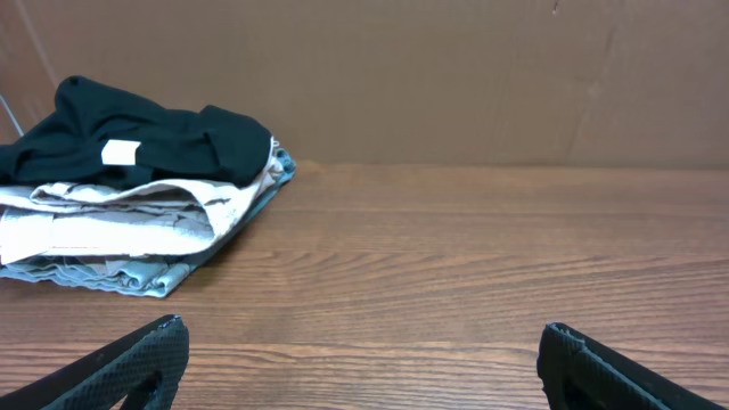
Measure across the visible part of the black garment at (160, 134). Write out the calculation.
Real size ≈ 26.1 cm
Edge pixels: (29, 129), (271, 139)
Size in the image = √((271 - 29)² + (139 - 129)²) = 242 px
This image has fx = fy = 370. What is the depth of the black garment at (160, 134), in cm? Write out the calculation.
Depth = focal length × real size / size in the image = 370 × 26.1 / 242 = 39.9 cm
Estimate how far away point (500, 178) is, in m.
0.587
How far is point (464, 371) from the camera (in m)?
0.281
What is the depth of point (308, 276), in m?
0.370
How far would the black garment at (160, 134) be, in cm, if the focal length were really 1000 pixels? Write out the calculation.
Depth = focal length × real size / size in the image = 1000 × 26.1 / 242 = 107.9 cm
